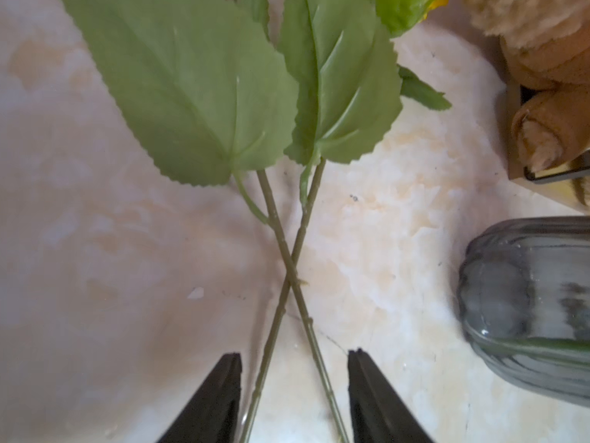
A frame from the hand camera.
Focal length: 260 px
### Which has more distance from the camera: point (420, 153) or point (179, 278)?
point (420, 153)

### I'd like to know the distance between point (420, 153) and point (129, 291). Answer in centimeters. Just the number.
19.0

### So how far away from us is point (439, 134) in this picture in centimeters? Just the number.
19.5

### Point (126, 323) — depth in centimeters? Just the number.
10.5

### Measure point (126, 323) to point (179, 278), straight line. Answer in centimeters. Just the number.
2.5

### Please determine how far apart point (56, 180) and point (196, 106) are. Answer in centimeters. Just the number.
6.2

